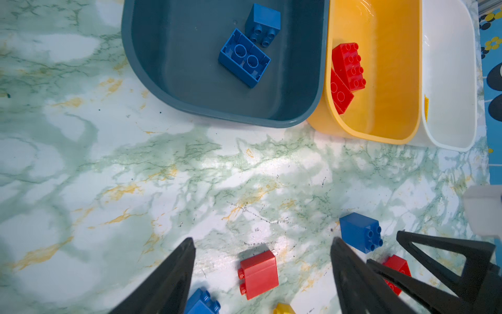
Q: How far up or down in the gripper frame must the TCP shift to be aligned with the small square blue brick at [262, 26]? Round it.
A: up by 11cm
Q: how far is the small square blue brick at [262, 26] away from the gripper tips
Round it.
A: 20cm
